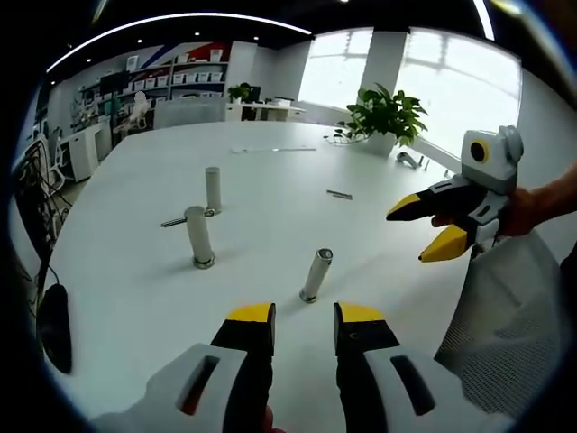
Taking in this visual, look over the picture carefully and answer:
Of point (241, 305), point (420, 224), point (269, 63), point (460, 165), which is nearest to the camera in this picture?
point (241, 305)

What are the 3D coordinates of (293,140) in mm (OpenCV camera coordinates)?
(-33, -309, 692)

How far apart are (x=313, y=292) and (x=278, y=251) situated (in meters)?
0.074

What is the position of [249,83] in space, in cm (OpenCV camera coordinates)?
(-143.4, -372.1, 406.3)

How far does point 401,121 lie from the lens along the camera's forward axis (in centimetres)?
72.6

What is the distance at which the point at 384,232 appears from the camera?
297 millimetres

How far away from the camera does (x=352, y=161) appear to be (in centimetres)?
61.6

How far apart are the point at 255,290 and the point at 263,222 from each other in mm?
109

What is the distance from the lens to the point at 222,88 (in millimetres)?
3766

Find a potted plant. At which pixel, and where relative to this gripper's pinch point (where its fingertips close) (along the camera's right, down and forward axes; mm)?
[387,116], offset (390, -536, 608)

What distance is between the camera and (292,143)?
64.2 centimetres

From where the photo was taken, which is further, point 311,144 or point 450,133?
point 450,133

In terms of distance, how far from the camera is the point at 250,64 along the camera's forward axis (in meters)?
3.748

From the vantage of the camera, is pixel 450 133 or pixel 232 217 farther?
pixel 450 133

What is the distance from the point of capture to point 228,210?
10.44 inches

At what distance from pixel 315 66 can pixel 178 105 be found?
373.3 centimetres

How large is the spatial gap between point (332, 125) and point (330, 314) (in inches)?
139.10

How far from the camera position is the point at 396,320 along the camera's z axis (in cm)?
16.5
